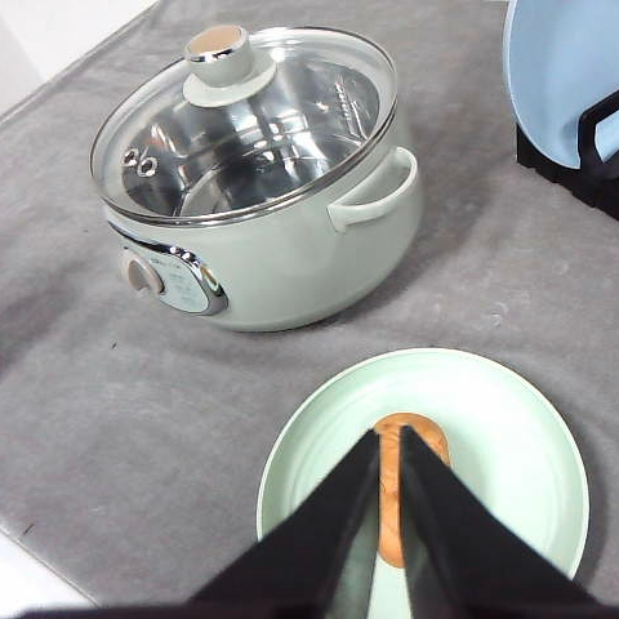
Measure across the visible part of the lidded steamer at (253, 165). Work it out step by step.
Real size ≈ 22.4 cm
Edges: (221, 26), (291, 327)
Size in pixels = √((291 - 221)² + (327 - 26)²) = 309 px
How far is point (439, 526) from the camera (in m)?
0.074
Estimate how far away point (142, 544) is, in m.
0.391
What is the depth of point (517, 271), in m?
0.477
